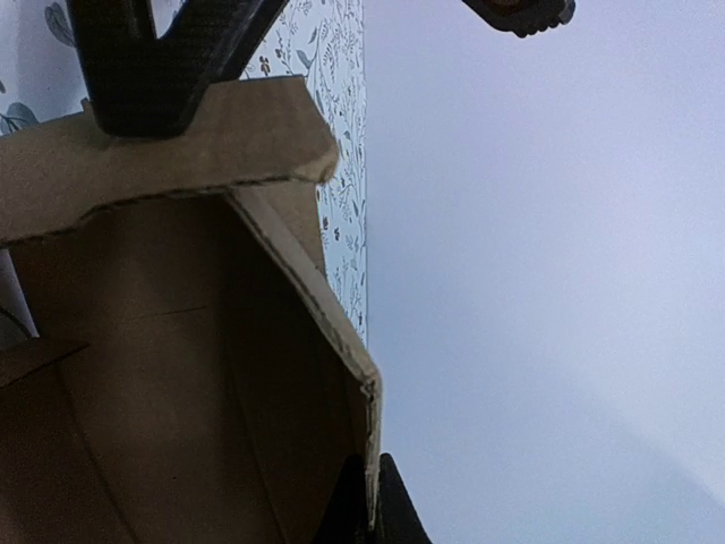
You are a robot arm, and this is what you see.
[request] Figure out whether point column 367, row 272 or point column 147, row 475 is nearer the camera.
[reply] Point column 147, row 475
[request] Point column 147, row 410 and point column 574, row 105: which one is nearer to the camera?
[reply] Point column 147, row 410
[request] Under 40 centimetres from the camera, point column 482, row 448?
[reply] No
[request] Looking at this photo, what's the depth of point column 510, row 212? A rough figure will do.
[reply] Roughly 53 centimetres
